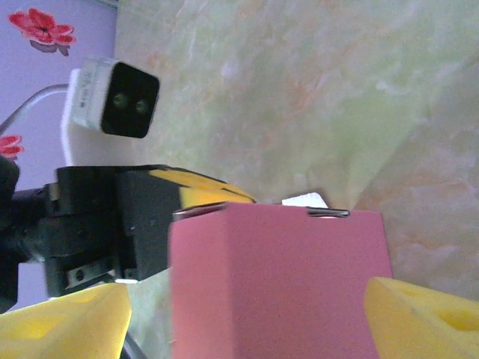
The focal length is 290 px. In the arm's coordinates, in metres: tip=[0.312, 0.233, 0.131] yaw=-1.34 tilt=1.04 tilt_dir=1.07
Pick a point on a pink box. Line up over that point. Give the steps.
Pink box: pixel (270, 278)
Where the gripper would land: (247, 294)
Error right in the picture ≈ 0.000 m
Error up in the picture ≈ 0.003 m
Picture right, in the arm's axes = (cos(yaw), sin(yaw)) = (cos(-1.34), sin(-1.34)) = (0.229, -0.973)
Picture up, in the arm's axes = (-sin(yaw), cos(yaw)) = (0.973, 0.229)
Move = error right * picture right + error up * picture up = 0.000 * (0.229, -0.973) + 0.003 * (0.973, 0.229) = (0.003, 0.001) m
Target = tip + move = (0.312, 0.233) + (0.003, 0.001) = (0.315, 0.234) m
Distance to move = sqrt(0.003^2 + 0.001^2) = 0.003 m
Lined up to begin with (within 0.02 m)? 0.003 < 0.02, so yes
